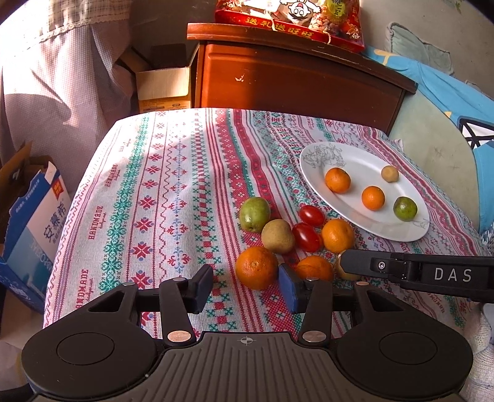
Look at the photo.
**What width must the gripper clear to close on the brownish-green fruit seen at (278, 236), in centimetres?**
2.6 cm

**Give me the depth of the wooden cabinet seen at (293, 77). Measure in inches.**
14.0 in

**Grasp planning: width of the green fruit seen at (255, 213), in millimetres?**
28 mm

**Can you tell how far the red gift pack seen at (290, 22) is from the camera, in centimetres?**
42.0 cm

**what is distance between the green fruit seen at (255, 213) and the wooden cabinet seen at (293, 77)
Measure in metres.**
0.303 m

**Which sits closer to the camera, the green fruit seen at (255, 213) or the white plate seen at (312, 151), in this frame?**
the green fruit

